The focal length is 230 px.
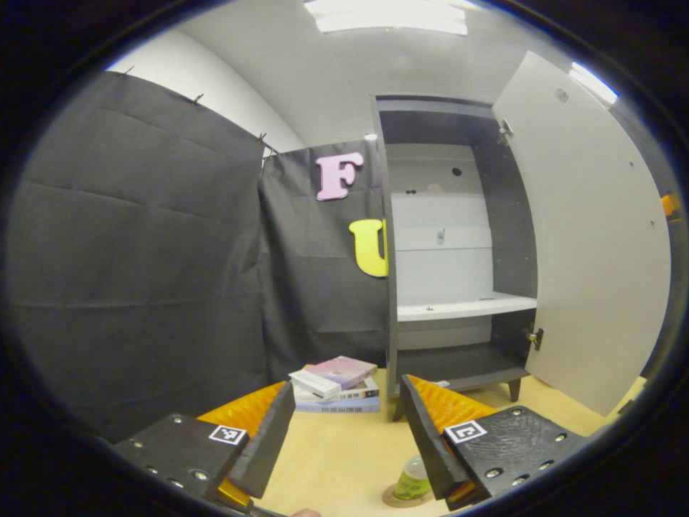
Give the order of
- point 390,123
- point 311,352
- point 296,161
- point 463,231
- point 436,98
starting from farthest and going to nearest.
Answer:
point 296,161, point 311,352, point 463,231, point 390,123, point 436,98

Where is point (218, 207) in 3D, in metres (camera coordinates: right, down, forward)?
(-0.639, -0.294, 1.014)

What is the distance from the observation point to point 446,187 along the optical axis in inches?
29.86

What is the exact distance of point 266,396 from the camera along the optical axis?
11.7 centimetres

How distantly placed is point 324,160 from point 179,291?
3.930 feet

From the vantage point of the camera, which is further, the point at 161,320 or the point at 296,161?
the point at 296,161

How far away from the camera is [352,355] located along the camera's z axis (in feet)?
3.400

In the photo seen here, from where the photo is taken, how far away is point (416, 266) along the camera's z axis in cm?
75.1

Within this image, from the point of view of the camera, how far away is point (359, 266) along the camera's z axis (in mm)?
1138

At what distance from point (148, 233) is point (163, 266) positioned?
0.158 m

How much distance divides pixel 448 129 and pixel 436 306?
0.660 m

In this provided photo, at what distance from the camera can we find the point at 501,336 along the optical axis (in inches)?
23.17

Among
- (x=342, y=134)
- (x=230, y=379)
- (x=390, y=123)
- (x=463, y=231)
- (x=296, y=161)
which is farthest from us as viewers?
(x=342, y=134)

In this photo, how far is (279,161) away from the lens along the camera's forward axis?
139.4 cm

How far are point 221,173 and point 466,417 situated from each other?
53.60 inches

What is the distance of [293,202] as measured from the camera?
1.300 metres

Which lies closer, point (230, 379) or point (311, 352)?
point (230, 379)

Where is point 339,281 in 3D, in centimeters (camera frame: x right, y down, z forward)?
(-2.3, 12.8, 113.4)

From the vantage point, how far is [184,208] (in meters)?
0.808

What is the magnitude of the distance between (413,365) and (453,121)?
0.867 meters

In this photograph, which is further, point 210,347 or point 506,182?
point 210,347

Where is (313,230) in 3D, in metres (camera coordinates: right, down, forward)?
(-0.170, -0.171, 1.233)

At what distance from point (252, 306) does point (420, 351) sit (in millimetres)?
873
